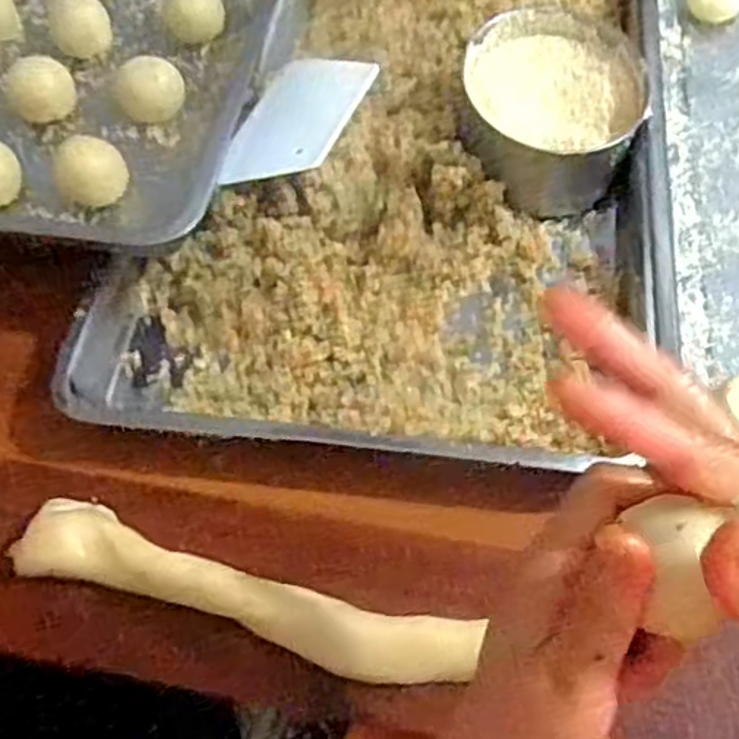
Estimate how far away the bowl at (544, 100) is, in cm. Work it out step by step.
Edge pixels: (554, 7), (554, 220)
Actual size ~ 16.5 cm
Apparent size = 220 - 7 = 213 px
Focal length ~ 840 px
Depth = focal length * actual size / apparent size = 840 * 16.5 / 213 = 65.1 cm
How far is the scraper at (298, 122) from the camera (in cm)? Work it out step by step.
Edge pixels: (218, 185), (378, 66)
Actual size ~ 15.1 cm
Apparent size = sqrt((378 - 218)**2 + (185 - 66)**2) = 199 px
Depth = focal length * actual size / apparent size = 840 * 15.1 / 199 = 63.7 cm
